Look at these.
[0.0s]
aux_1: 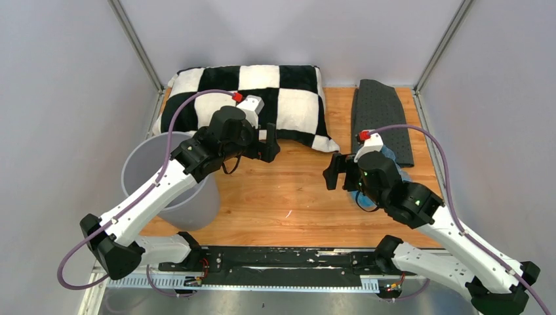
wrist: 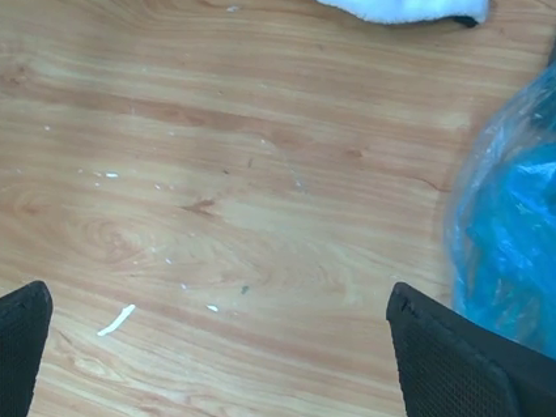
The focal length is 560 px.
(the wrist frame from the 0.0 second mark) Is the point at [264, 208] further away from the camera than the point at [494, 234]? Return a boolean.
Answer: true
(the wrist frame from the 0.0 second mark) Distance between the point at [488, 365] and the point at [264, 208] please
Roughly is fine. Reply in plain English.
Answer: As the crow flies, the point at [488, 365] to the point at [264, 208] is 30 cm.
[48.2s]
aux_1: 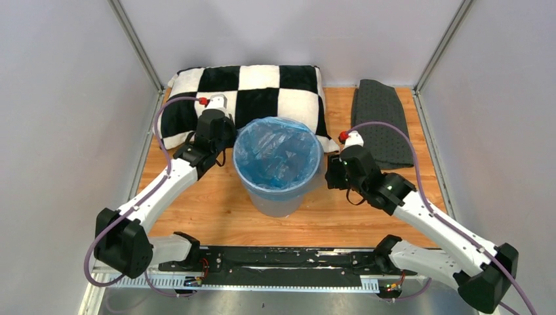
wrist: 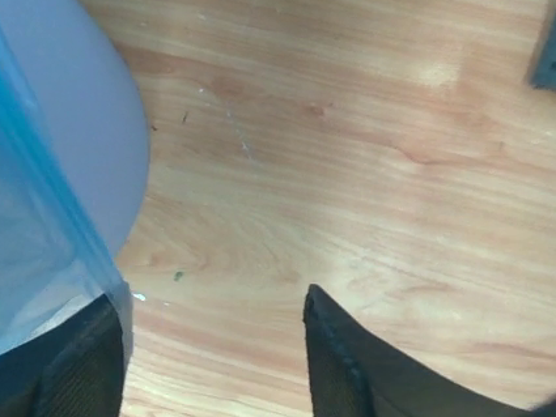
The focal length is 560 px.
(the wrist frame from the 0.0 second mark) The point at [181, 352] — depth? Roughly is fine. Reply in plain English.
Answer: Looking through the camera, the point at [181, 352] is about 38 cm away.
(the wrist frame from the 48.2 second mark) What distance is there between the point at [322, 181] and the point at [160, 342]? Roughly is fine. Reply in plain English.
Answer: The 3D distance between the point at [322, 181] and the point at [160, 342] comes to 13 cm.
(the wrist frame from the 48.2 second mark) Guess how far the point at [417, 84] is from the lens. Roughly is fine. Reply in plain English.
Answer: The range from the camera to the point at [417, 84] is 30 cm.
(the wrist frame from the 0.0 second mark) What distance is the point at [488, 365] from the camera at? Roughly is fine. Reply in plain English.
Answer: The depth of the point at [488, 365] is 9 cm.
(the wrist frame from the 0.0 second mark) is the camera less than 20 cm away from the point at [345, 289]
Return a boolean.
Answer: false
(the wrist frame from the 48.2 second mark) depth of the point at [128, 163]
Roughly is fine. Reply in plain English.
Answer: The depth of the point at [128, 163] is 28 cm.
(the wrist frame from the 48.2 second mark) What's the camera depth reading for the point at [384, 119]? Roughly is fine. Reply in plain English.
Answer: The range from the camera to the point at [384, 119] is 30 cm.
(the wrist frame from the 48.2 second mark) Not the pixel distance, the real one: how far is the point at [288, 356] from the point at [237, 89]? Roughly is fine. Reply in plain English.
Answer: Going straight from the point at [288, 356] to the point at [237, 89] covers 15 cm.
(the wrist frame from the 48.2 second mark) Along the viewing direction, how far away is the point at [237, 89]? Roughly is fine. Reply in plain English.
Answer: From where the picture was taken, the point at [237, 89] is about 31 cm away.
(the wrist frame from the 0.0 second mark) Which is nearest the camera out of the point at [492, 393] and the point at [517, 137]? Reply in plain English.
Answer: Between the point at [492, 393] and the point at [517, 137], the one closer to the camera is the point at [492, 393].
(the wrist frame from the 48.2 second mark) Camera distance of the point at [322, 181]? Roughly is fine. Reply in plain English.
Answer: Measured from the camera, the point at [322, 181] is 31 cm away.
